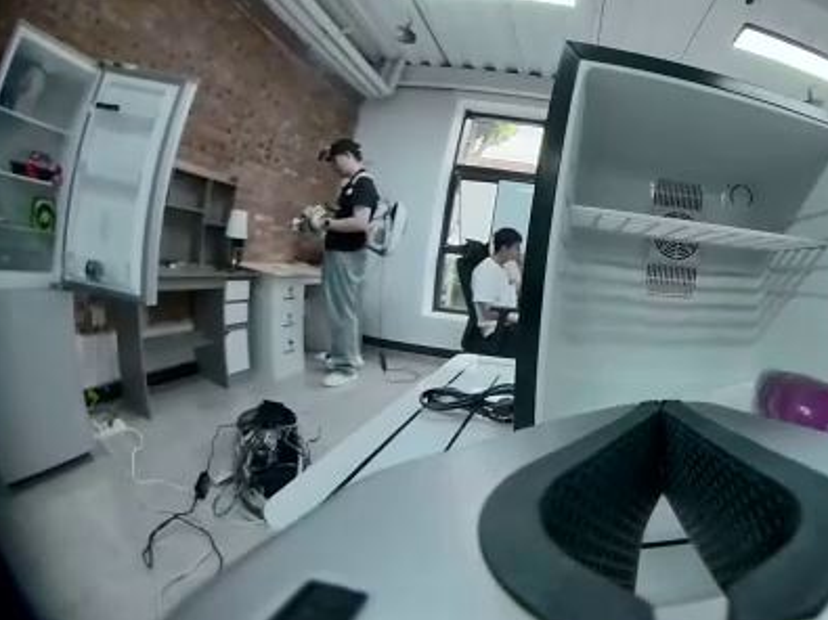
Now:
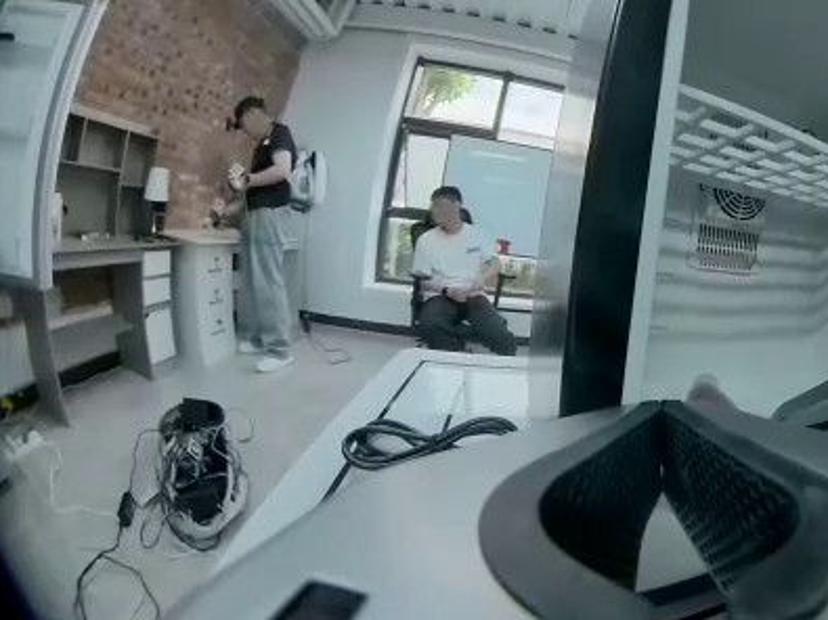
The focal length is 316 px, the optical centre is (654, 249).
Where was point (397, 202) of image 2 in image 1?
[452, 240]
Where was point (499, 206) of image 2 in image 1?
hidden
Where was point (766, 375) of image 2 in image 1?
[711, 374]
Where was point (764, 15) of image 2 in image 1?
[660, 129]
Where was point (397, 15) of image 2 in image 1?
[444, 74]
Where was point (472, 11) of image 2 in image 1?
[511, 69]
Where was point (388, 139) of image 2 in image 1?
[443, 184]
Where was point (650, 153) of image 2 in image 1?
[547, 249]
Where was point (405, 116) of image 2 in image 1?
[457, 163]
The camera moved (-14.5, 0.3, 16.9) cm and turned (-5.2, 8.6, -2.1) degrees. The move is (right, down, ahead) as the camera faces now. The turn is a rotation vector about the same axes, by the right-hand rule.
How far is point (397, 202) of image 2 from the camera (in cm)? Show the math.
Match in image 1: (452, 240)
Lens distortion: too large to triangulate
Depth ≈ 252.2 cm
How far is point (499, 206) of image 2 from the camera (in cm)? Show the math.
Match in image 1: hidden, so can't triangulate
Depth ≈ 284.2 cm
